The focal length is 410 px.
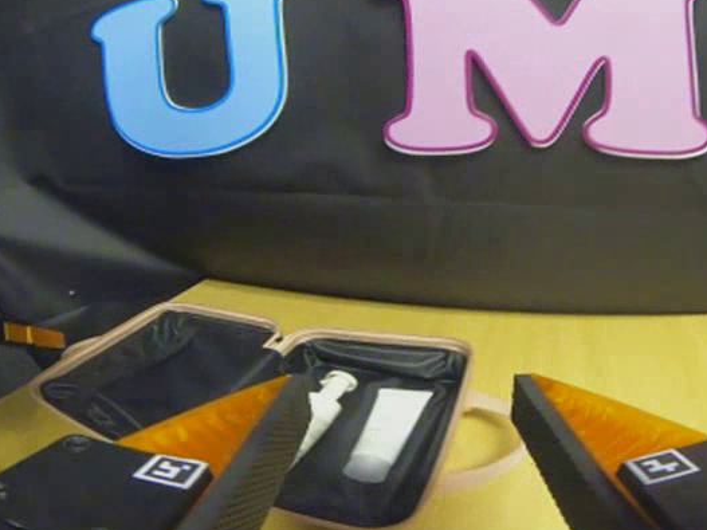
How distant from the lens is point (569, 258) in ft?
1.592

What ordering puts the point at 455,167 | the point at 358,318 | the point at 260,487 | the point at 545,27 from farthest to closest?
1. the point at 358,318
2. the point at 455,167
3. the point at 545,27
4. the point at 260,487

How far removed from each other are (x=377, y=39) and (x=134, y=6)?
0.399 m

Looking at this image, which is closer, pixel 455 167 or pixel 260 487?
pixel 260 487

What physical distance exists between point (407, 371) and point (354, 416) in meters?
0.089

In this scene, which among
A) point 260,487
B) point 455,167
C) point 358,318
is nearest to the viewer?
point 260,487

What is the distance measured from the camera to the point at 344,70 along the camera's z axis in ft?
1.362

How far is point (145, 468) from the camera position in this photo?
0.072 m

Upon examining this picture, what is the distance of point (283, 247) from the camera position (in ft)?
2.037

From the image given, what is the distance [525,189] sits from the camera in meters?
0.444

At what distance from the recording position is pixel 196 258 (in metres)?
0.741

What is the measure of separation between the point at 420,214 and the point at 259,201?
0.232 metres

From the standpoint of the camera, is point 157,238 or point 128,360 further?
point 157,238

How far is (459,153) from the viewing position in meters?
0.441

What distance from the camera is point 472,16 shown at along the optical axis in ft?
1.102

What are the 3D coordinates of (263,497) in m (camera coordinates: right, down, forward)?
(-0.028, 0.073, 0.092)

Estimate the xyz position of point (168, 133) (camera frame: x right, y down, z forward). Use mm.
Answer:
(-282, -214, 524)

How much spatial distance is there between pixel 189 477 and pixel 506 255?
0.506 metres

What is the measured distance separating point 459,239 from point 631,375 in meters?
0.317

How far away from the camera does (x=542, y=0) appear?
299 mm

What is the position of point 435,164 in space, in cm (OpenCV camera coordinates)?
(9.4, -13.4, 45.9)

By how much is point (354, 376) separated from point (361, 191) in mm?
263

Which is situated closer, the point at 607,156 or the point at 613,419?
the point at 613,419
